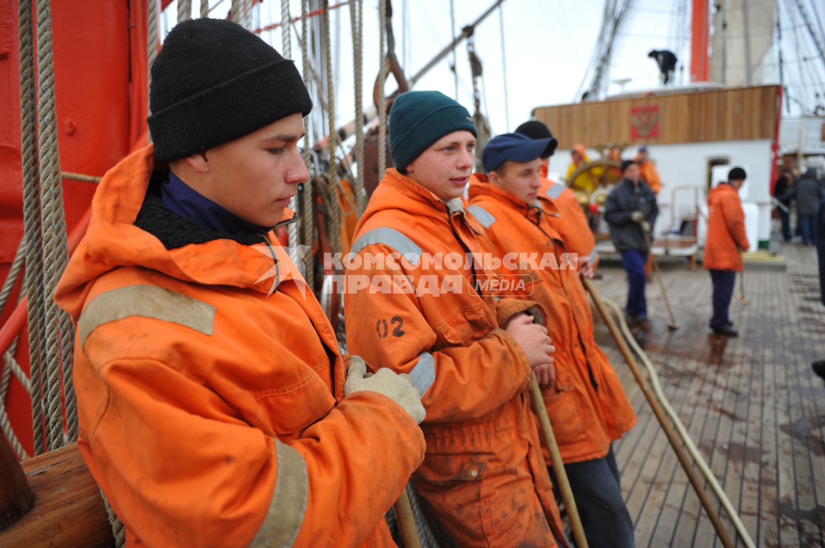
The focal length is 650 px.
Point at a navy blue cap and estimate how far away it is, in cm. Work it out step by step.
Pixel: (511, 150)
Endpoints: (481, 156), (549, 142)
Span in the image = sqrt((549 - 481)**2 + (156 - 142)**2) = 69 px
True span ~ 23.5 cm
Depth = focal length * true span / span in the image = 650 * 23.5 / 69 = 221.4 cm
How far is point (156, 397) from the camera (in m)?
0.919
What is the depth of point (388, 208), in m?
1.644
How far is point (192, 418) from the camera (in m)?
0.917
